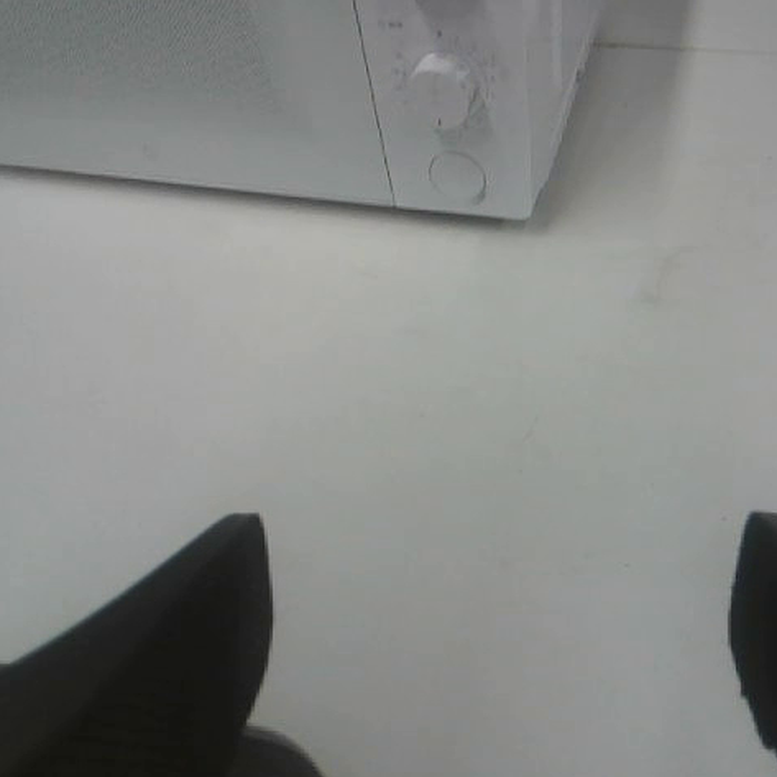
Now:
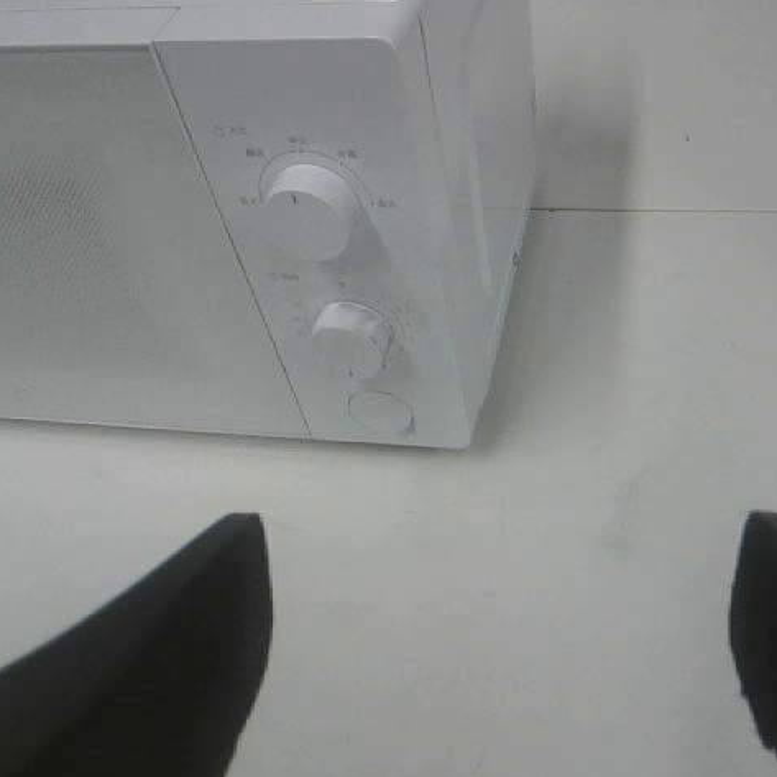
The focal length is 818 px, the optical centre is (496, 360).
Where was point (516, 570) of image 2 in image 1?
[566, 312]
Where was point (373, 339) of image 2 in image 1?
[462, 84]
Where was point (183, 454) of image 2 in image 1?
[279, 216]
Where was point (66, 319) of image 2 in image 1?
[195, 69]
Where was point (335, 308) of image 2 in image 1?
[431, 57]
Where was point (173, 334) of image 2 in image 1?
[286, 87]
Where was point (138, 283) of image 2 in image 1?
[263, 31]
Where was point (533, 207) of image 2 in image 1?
[597, 41]
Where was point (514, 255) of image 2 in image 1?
[578, 74]
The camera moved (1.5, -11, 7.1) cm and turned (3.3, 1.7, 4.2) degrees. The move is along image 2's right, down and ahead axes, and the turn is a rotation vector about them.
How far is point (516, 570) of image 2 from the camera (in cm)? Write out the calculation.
Same point in image 1: (566, 312)
Lens distortion: small
Corrected for the turn = (566, 312) rotated by (-3.3, -1.7, -4.2) degrees = (540, 355)
Disparity in y = 355 - 570 = -215 px
Pixels from centre = 355 - 360 = -5 px
Depth = (focal length * move down - pixels from centre * move ahead) / disparity = (818 * (-11) - (-5) * 7.1) / (-215) = (-8998 - (-35.5)) / (-215) = -8962.5 / (-215) = 41.7 cm
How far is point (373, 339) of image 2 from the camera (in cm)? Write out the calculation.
Same point in image 1: (462, 84)
Lens distortion: small
Corrected for the turn = (462, 84) rotated by (-3.3, -1.7, -4.2) degrees = (420, 139)
Disparity in y = 139 - 339 = -200 px
Pixels from centre = 139 - 360 = -221 px
Depth = (focal length * move down - pixels from centre * move ahead) / disparity = (818 * (-11) - (-221) * 7.1) / (-200) = (-8998 - (-1569.1)) / (-200) = -7428.9 / (-200) = 37.1 cm
